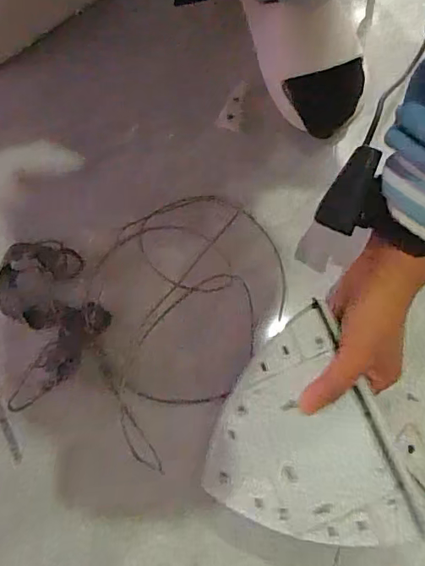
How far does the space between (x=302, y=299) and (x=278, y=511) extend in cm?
15.6

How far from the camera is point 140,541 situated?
0.454m

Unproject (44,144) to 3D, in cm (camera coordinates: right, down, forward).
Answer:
(-18.8, -16.3, 52.4)

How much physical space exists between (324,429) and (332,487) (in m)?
0.035

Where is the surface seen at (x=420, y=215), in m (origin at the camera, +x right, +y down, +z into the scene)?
(0.145, -0.051, 0.321)

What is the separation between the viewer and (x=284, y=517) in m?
0.393

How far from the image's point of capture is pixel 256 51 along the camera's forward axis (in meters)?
0.495

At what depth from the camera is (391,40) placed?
20.37 inches

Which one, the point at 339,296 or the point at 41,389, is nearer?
the point at 339,296

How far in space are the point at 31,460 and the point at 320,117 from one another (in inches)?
15.56

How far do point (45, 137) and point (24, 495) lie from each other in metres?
0.329

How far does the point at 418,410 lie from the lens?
1.461ft

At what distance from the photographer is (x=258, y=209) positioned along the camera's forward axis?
47.6 centimetres

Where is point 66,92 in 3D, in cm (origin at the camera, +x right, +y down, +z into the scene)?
(-17.3, -23.0, 53.2)

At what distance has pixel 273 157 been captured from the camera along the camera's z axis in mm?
482

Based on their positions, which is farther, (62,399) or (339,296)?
(62,399)

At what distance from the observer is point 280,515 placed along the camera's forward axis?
15.52 inches

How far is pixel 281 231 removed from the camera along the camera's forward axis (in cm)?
47.2

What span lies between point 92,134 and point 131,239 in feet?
0.495
